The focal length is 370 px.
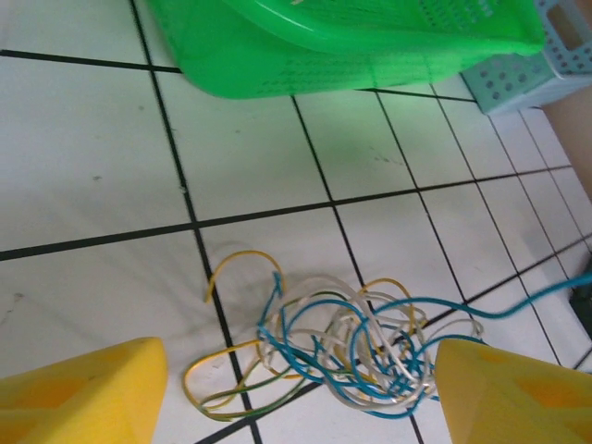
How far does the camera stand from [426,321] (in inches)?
10.30

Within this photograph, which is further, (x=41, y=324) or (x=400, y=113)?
(x=400, y=113)

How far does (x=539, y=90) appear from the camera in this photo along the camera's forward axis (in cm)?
39.5

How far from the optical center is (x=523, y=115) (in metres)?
0.508

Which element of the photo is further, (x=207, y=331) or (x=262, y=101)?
(x=262, y=101)

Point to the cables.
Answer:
[351,347]

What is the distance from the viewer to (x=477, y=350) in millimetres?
82

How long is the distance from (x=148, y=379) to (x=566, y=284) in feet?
1.422

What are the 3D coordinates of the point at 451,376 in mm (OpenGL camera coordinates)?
(37, -36, -86)

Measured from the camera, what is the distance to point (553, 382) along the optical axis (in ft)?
0.234

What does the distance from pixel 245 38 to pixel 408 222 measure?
18.5 centimetres

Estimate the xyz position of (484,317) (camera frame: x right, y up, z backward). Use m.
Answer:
(0.156, -0.077, -0.298)

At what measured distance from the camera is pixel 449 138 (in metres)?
0.373

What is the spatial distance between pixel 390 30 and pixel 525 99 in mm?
339

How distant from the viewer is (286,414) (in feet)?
0.605

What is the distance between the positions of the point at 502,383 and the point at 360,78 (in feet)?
0.816

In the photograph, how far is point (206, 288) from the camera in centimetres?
18.6

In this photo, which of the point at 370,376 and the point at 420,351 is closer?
the point at 370,376
